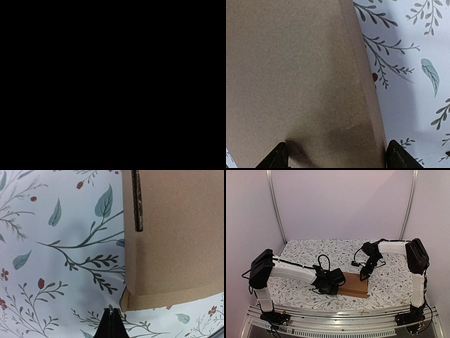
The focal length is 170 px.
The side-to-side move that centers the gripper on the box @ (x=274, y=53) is 3.1cm to the left.
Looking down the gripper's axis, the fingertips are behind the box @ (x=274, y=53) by 1.2cm.
